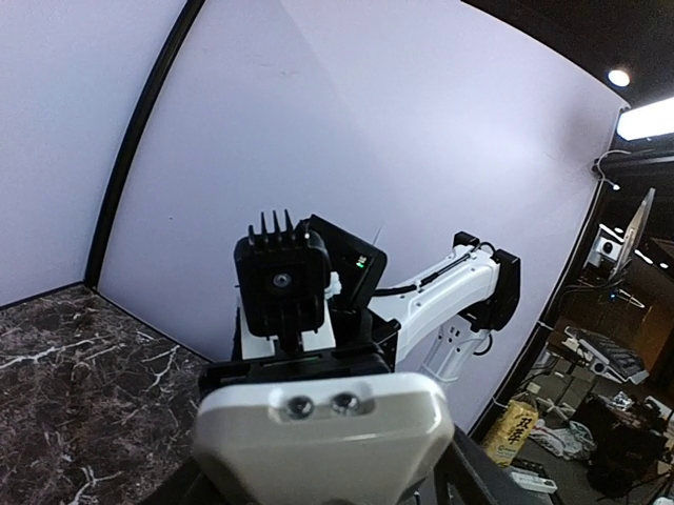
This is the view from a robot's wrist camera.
Euclidean distance the surface at (443,127) to the surface at (549,71): 293 millimetres
depth at the surface at (457,276): 384 millimetres
camera range to the surface at (342,323): 281 millimetres
depth at the surface at (300,20): 675 millimetres
the surface at (549,71) depth: 613 millimetres
the surface at (443,127) z-depth: 665 millimetres
the surface at (145,35) depth (from camera): 617 millimetres
